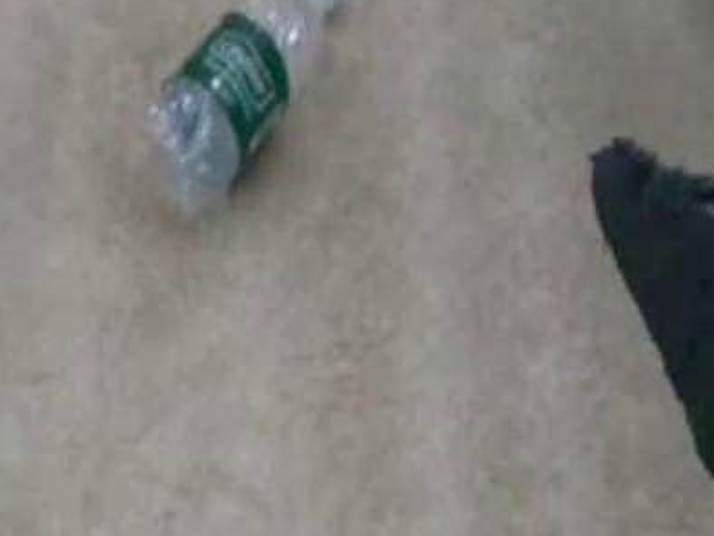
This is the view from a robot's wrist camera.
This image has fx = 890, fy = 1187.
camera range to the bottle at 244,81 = 20.4 in.
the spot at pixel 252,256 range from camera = 20.8 in.
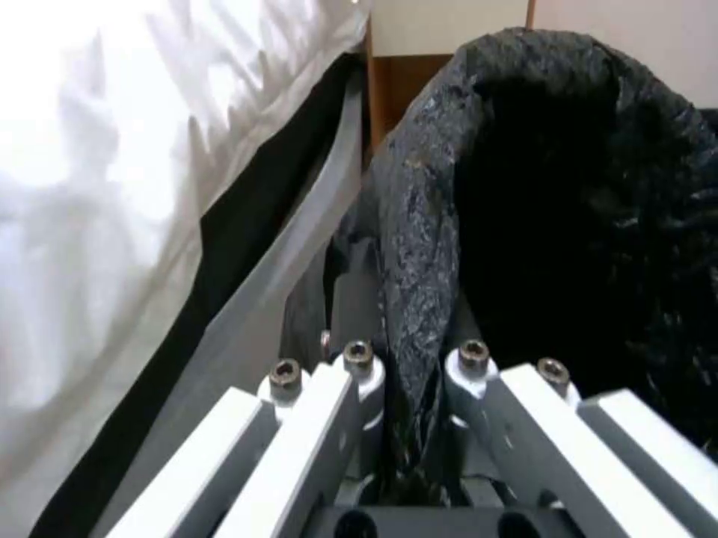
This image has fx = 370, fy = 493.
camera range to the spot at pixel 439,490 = 3.6 in.
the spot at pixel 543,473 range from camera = 2.7 in.
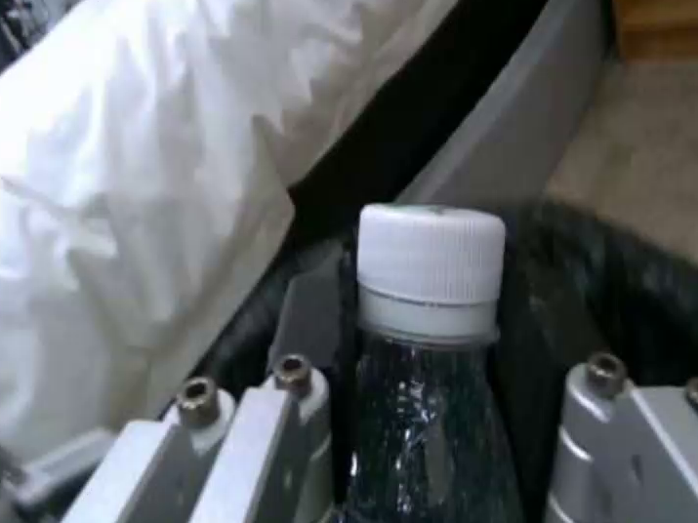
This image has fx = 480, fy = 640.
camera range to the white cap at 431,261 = 4.3 in.
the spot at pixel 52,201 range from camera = 17.9 in.
